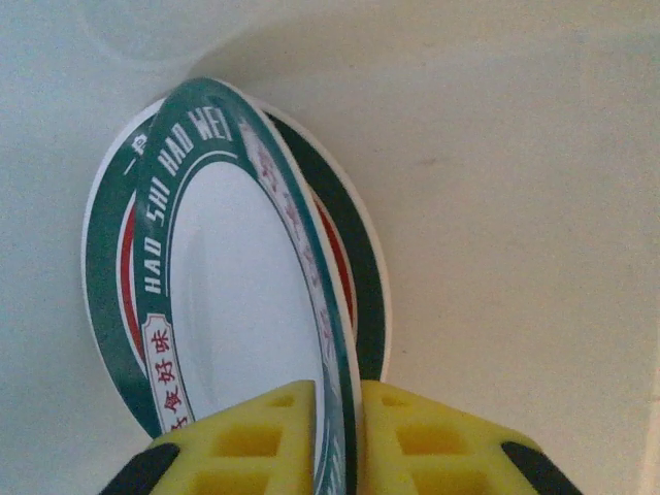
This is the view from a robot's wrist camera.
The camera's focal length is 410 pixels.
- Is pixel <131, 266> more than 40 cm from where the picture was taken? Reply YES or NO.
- NO
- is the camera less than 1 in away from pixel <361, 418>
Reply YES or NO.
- NO
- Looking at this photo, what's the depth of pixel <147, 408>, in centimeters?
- 20.5 cm
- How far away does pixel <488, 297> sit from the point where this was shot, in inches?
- 5.7 in
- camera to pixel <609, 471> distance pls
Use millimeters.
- 134 mm
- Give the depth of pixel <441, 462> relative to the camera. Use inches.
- 2.3 in
